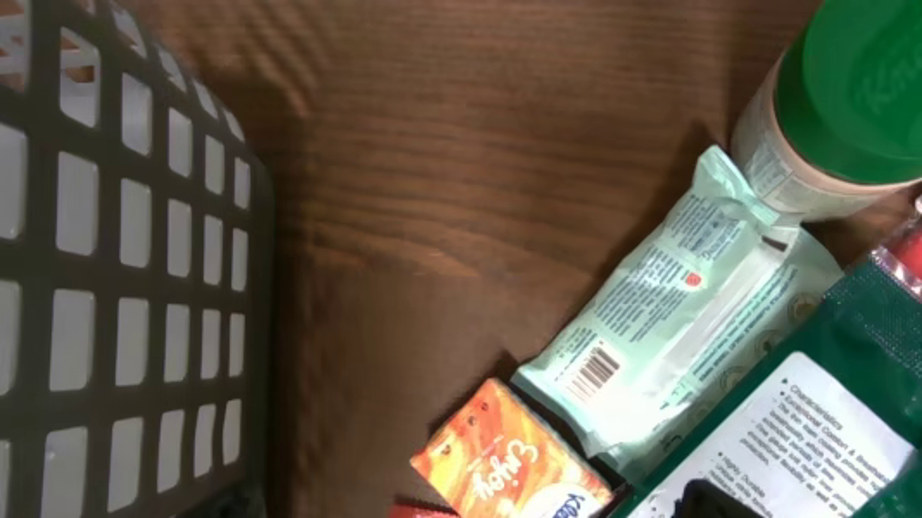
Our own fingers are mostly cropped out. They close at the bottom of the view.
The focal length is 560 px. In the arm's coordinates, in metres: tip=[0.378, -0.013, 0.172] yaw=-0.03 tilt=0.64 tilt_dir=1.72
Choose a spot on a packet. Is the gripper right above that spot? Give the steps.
Packet: at (522, 489)
Going straight down, the gripper lands at: (517, 450)
Offset right in the image ≈ 0.002 m
Offset up in the image ≈ -0.016 m
Image right, in the arm's axes = (cos(yaw), sin(yaw)) = (cos(-0.03), sin(-0.03)) = (1.000, -0.030)
Image up, in the arm's axes = (-sin(yaw), cos(yaw)) = (0.030, 1.000)
Move = offset right · image right + offset up · image up = 0.002 · (1.000, -0.030) + (-0.016) · (0.030, 1.000) = (0.002, -0.016) m
Goal = tip + move = (0.378, -0.013) + (0.002, -0.016) = (0.380, -0.029) m
Length of the move = √(0.002² + (-0.016)²) = 0.016 m
Lined up (within 0.02 m)? 0.016 < 0.02, so yes
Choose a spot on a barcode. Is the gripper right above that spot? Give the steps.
Barcode: at (598, 370)
Going straight down, the gripper lands at: (517, 450)
Offset right in the image ≈ 0.036 m
Offset up in the image ≈ 0.035 m
Image right, in the arm's axes = (cos(yaw), sin(yaw)) = (cos(-0.03), sin(-0.03)) = (1.000, -0.030)
Image up, in the arm's axes = (-sin(yaw), cos(yaw)) = (0.030, 1.000)
Move = offset right · image right + offset up · image up = 0.036 · (1.000, -0.030) + 0.035 · (0.030, 1.000) = (0.037, 0.034) m
Goal = tip + move = (0.378, -0.013) + (0.037, 0.034) = (0.415, 0.021) m
Length of the move = √(0.037² + 0.034²) = 0.050 m
Lined up (within 0.02 m)? 0.050 ≥ 0.02, so no
